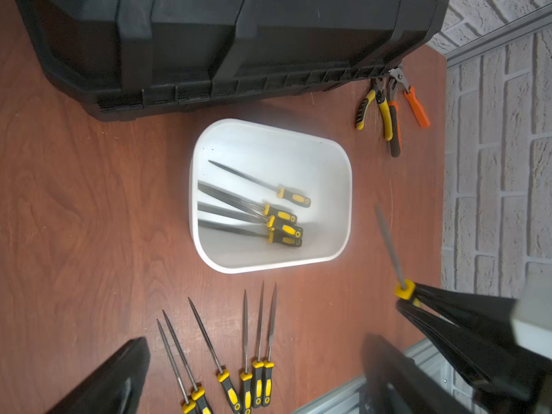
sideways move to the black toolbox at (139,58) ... Left 2.8 inches.
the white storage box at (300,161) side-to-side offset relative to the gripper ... Right 2.8 inches.
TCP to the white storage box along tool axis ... 12.4 inches.
